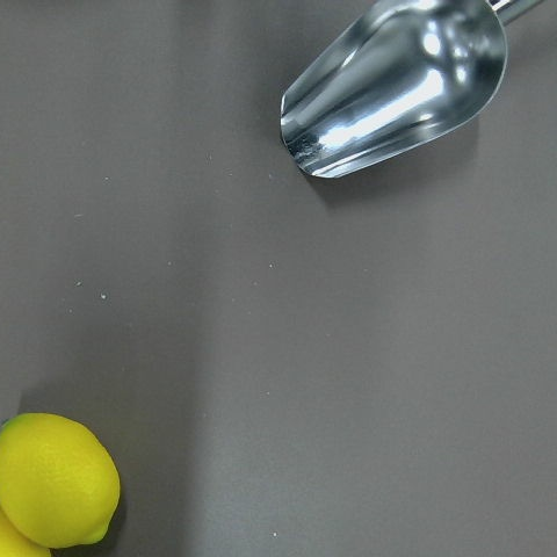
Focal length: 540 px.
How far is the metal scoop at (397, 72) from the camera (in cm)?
33.1
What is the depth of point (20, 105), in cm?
38.4
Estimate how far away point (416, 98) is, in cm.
35.3
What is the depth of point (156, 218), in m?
0.377
